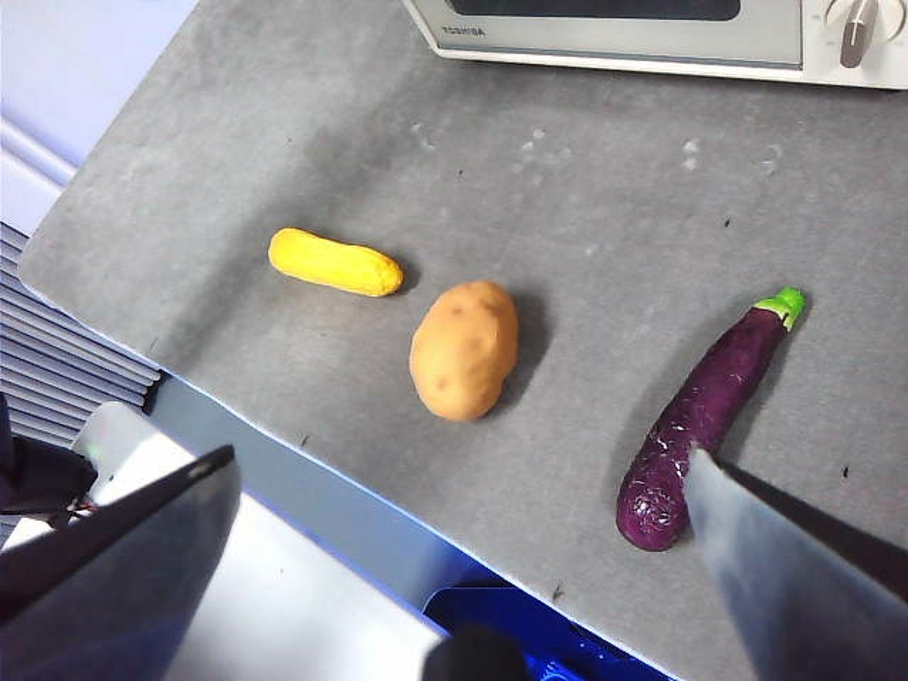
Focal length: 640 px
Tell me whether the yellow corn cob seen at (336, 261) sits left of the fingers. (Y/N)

Y.

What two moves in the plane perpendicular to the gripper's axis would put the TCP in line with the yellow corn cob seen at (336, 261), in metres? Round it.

Aligning the claw with the yellow corn cob seen at (336, 261) in the gripper frame takes 0.10 m left and 0.05 m down.

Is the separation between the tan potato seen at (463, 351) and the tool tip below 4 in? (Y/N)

N.

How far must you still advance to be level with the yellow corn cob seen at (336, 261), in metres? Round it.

To be level with the yellow corn cob seen at (336, 261), the gripper must still advance 0.36 m.

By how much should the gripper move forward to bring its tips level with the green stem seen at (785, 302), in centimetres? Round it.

Only counting the approach direction, the green stem seen at (785, 302) is forward of the fingertip plane by 22 cm.

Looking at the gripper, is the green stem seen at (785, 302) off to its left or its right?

Measured against the claw, the green stem seen at (785, 302) lies right.

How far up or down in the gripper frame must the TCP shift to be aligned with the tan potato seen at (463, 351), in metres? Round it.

The gripper's vertical error to the tan potato seen at (463, 351), expressed in its own frame, is 0.07 m down.

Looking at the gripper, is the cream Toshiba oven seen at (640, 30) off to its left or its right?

The lateral correction needed for the cream Toshiba oven seen at (640, 30) is to the right.

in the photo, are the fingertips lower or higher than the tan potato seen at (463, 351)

In the photo, the fingertips appear lower than the tan potato seen at (463, 351).

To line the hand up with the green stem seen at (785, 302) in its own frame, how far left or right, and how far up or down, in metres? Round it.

The alignment correction needed for the green stem seen at (785, 302) in gripper coordinates is 0.17 m right and 0.04 m down.

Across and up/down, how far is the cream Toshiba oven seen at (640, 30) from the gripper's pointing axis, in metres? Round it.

To line the gripper up with the cream Toshiba oven seen at (640, 30) in its own frame, it should move 0.11 m right and 0.11 m up.

